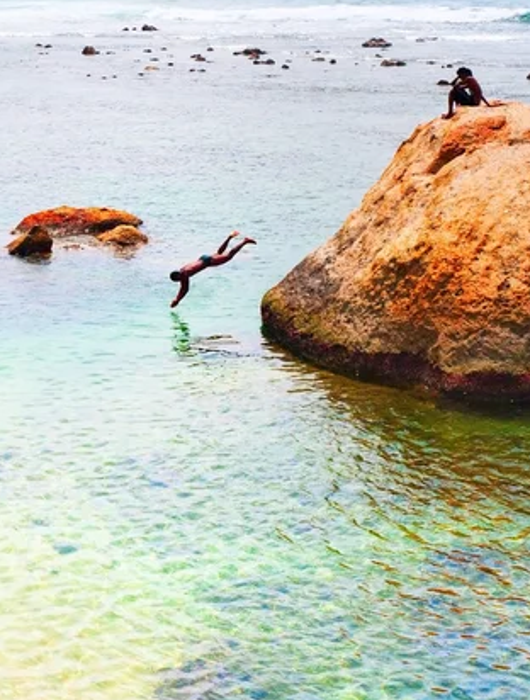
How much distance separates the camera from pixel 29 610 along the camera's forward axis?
13.4 metres

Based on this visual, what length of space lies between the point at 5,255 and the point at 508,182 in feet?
40.4

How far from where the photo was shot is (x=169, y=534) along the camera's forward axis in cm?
1501

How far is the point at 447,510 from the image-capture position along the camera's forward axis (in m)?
15.5

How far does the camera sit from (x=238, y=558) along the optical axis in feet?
47.3

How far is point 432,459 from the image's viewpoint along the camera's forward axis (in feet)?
55.8

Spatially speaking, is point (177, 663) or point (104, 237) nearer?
point (177, 663)

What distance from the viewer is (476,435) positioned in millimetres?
17699

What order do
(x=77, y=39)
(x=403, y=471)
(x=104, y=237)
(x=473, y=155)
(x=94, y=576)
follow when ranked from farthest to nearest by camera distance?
(x=77, y=39) → (x=104, y=237) → (x=473, y=155) → (x=403, y=471) → (x=94, y=576)

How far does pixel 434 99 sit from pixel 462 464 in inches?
1364

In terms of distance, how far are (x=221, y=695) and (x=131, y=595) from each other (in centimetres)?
214

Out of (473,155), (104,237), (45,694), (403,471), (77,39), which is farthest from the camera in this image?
(77,39)

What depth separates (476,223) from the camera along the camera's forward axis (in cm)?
1900

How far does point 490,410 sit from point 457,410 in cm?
43

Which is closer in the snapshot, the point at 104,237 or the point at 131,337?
the point at 131,337

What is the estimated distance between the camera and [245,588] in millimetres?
13746

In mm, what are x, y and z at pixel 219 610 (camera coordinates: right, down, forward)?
(-437, 2531, 13311)

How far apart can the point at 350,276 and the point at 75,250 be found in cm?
926

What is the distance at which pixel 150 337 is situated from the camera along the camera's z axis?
2237 centimetres

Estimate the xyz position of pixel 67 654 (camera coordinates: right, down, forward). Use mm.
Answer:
(-1814, 2794, 12573)

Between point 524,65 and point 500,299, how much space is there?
44.0 m

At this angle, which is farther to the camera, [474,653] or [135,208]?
[135,208]

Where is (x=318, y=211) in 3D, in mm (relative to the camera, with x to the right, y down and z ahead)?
(1236, -3199, 31490)
